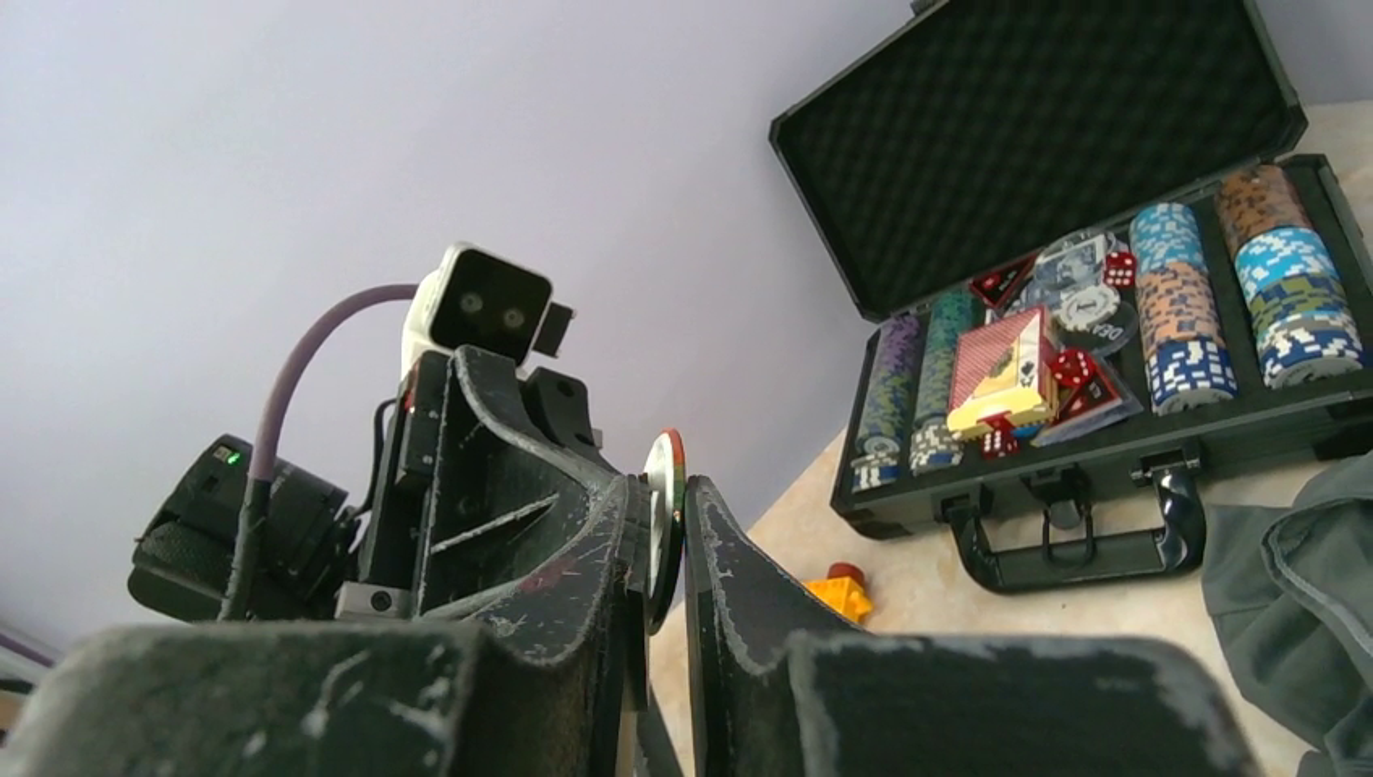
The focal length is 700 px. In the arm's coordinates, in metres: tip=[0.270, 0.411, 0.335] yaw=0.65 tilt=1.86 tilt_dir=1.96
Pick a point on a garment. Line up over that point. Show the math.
Garment: pixel (1289, 554)
Where the gripper would land: below the picture
Error right in the picture ≈ 0.133 m
Error up in the picture ≈ 0.125 m
Picture right, in the arm's axes = (cos(yaw), sin(yaw)) = (cos(0.65), sin(0.65)) = (0.796, 0.605)
Picture up, in the arm's axes = (-sin(yaw), cos(yaw)) = (-0.605, 0.796)
Move = error right · picture right + error up · picture up = 0.133 · (0.796, 0.605) + 0.125 · (-0.605, 0.796) = (0.030, 0.180) m
New position = tip + move = (0.270, 0.411) + (0.030, 0.180) = (0.300, 0.591) m
Distance to move = √(0.030² + 0.180²) = 0.182 m
Lined up before moving (within 0.02 m)? 0.182 ≥ 0.02, so no
